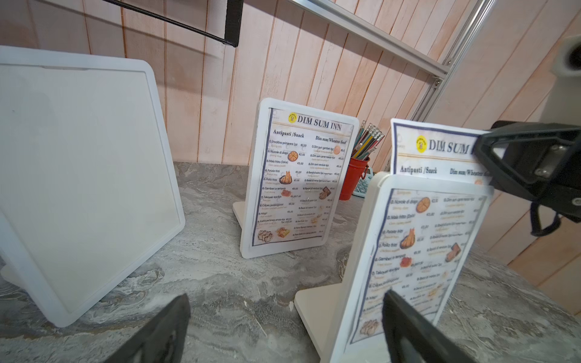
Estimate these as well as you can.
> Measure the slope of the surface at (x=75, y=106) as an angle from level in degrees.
Around 77 deg
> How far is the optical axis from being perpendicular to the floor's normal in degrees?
Around 28 deg
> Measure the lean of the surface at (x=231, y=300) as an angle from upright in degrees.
Around 90 deg
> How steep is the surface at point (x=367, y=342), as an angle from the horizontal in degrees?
Around 74 deg
